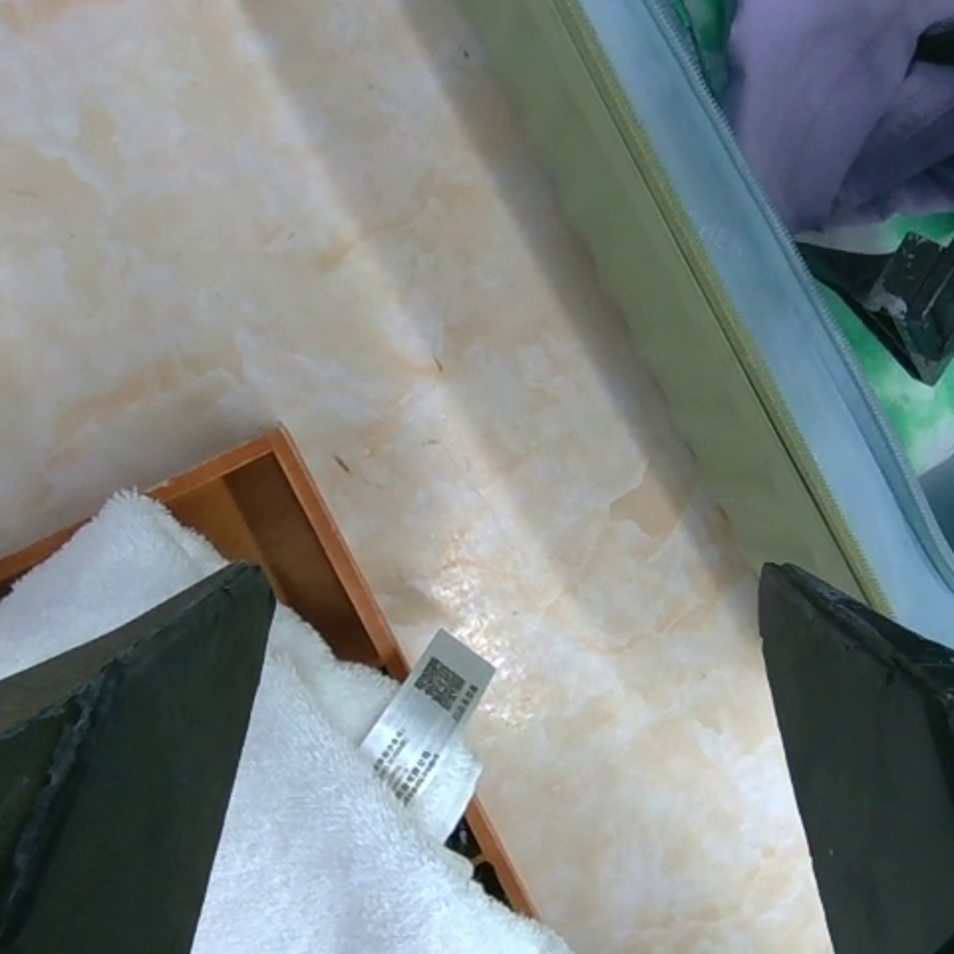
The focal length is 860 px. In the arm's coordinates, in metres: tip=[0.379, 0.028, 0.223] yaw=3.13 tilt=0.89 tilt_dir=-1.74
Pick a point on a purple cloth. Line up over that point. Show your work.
Purple cloth: at (873, 140)
Where the gripper would land: (415, 525)
Error right in the picture: about 0.156 m
Error up in the picture: about 0.139 m
Picture right, in the arm's axes = (cos(yaw), sin(yaw)) = (cos(3.13), sin(3.13)) = (-1.000, 0.012)
Picture up, in the arm's axes = (-sin(yaw), cos(yaw)) = (-0.012, -1.000)
Move = error right * picture right + error up * picture up = 0.156 * (-1.000, 0.012) + 0.139 * (-0.012, -1.000) = (-0.158, -0.137) m
Goal = tip + move = (0.379, 0.028) + (-0.158, -0.137) = (0.221, -0.109) m
Distance to move = sqrt((-0.158)^2 + (-0.137)^2) = 0.209 m
Already lined up (within 0.02 m)? 0.209 >= 0.02, so no
